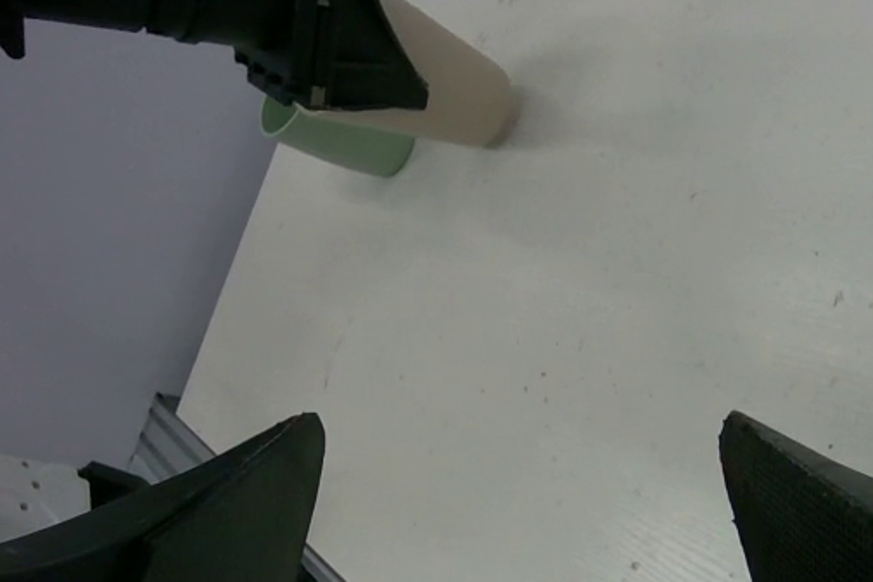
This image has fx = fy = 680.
[request] Is the tan cup near (457, 75) out of reach for the gripper fingertips if they can only go 0.16 metres in a straight line?
[reply] Yes.
[request] right or left: gripper position relative to the green cup near (346, 145) in the photo?
[reply] right
